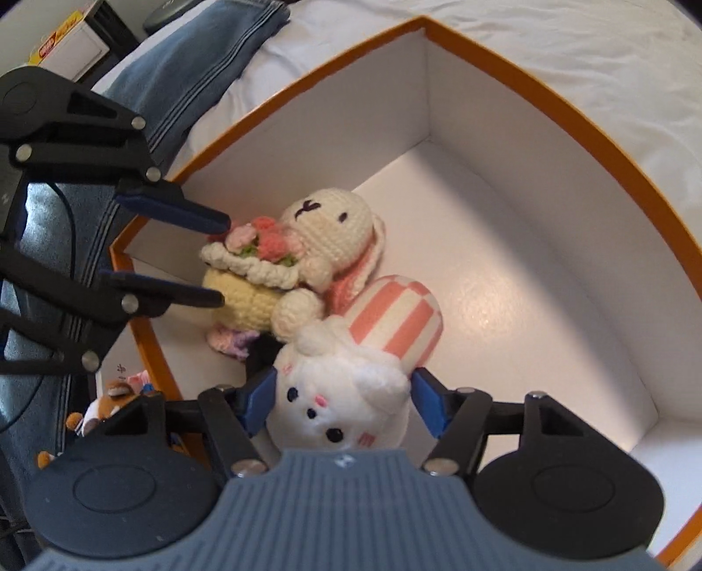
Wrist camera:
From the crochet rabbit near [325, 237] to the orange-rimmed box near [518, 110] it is 5.2 in.
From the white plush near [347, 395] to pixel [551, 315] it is 6.4 in.
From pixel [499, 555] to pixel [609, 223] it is 6.7 in.
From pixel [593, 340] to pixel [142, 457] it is 10.1 in.
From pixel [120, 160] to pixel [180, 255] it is 3.3 in.
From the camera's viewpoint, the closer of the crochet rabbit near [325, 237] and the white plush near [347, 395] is the white plush.
